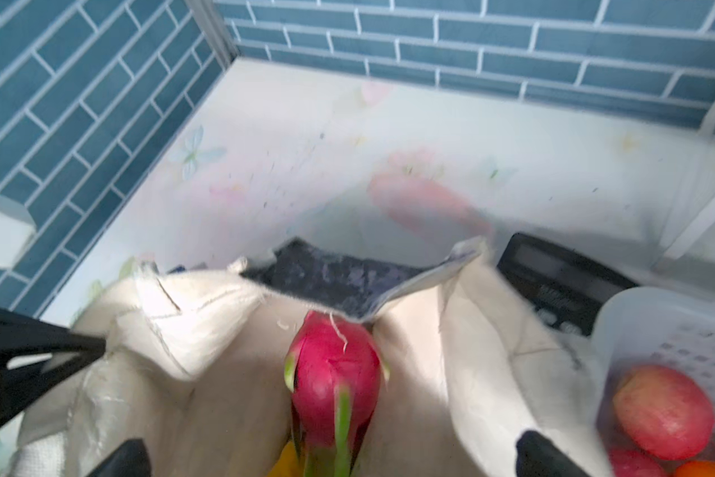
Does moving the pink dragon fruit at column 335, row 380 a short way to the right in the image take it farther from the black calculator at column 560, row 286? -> no
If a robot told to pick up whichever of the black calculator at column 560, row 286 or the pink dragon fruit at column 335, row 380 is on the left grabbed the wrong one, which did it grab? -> the black calculator
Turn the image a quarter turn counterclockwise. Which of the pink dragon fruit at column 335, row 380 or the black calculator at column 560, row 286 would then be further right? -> the pink dragon fruit
